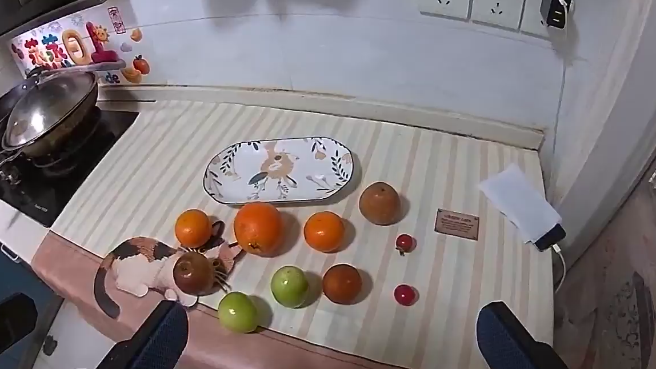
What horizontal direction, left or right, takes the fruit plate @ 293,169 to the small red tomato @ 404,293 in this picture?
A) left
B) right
B) right
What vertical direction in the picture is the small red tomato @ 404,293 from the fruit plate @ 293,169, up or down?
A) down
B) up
A) down
